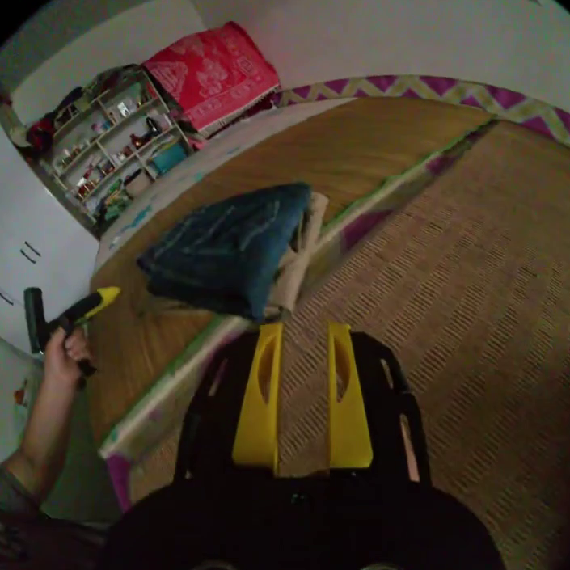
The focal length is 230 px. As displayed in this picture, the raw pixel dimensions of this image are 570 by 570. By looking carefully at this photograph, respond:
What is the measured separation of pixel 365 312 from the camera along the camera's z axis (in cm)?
23.4

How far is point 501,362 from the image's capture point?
14.4 centimetres

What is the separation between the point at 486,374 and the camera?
0.14m

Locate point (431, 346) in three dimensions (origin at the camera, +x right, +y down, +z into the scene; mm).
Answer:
(141, 55, 184)

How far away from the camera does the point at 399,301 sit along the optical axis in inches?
8.95

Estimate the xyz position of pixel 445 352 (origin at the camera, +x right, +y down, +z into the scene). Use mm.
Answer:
(152, 59, 175)

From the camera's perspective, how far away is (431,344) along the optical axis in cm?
18.5

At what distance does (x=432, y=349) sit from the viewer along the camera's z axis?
18.2 cm

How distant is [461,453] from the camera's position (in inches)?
4.57

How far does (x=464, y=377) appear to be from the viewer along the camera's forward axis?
0.503 ft

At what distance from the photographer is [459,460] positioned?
0.11m
